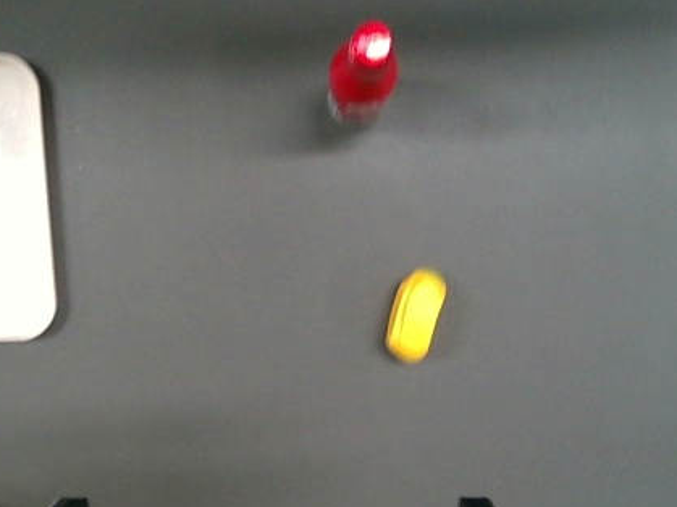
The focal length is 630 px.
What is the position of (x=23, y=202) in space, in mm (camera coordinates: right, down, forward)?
(-299, -48, 578)

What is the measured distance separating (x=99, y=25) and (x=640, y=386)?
618 mm

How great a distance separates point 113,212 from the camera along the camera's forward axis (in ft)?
1.912

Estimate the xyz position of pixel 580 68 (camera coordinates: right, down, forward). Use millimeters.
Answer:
(222, -170, 596)

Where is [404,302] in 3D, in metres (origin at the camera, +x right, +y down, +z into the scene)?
(0.059, 0.045, 0.567)

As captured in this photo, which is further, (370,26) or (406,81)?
(406,81)

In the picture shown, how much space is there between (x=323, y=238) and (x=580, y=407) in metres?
0.300

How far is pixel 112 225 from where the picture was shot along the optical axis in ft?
1.913

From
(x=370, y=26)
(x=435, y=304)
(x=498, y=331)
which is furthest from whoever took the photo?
(x=498, y=331)

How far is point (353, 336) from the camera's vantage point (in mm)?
597

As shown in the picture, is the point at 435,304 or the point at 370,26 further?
the point at 435,304

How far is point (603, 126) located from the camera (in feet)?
1.965

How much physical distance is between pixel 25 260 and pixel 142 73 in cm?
21.0

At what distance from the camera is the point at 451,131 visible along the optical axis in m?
0.593

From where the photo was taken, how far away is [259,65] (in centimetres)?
58.3

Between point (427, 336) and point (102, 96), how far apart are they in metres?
0.374

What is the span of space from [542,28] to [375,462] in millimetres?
438

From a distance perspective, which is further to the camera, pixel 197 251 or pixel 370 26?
pixel 197 251

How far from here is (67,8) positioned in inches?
22.61

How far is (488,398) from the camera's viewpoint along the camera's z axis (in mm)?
604

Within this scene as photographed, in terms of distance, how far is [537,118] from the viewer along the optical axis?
59.6 cm

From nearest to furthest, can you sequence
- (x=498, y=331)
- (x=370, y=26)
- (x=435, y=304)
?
(x=370, y=26), (x=435, y=304), (x=498, y=331)

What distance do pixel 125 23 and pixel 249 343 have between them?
0.319 meters
